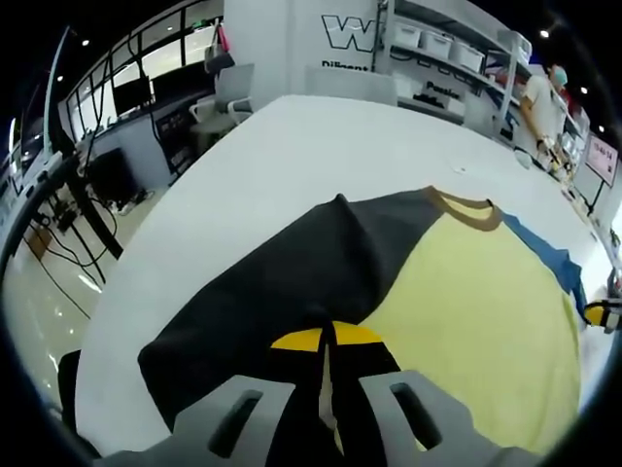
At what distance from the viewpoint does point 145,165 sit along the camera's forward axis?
127.1 cm

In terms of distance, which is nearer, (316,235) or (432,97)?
(316,235)

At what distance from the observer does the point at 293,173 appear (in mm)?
254

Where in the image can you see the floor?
(39, 311)

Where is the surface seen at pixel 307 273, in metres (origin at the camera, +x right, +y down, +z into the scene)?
(-0.006, 0.029, 0.145)

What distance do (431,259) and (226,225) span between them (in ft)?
0.634

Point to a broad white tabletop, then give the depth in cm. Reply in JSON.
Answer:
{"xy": [321, 146], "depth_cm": 32.1}

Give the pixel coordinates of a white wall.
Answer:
(292,39)

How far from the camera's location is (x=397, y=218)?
0.196 meters

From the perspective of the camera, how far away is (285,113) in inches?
19.27

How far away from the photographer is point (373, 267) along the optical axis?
0.493 feet

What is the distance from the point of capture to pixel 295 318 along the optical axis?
12.0 centimetres

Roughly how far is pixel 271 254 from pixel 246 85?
1.887 m

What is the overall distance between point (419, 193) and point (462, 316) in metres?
0.163

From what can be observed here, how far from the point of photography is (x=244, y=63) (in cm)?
151.5

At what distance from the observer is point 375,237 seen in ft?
0.561

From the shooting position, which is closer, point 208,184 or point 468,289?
point 468,289

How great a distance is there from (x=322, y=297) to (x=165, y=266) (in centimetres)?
14.1

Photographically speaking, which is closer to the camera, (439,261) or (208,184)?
(439,261)

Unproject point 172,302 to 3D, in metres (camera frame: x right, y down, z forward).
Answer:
(-0.113, 0.054, 0.127)
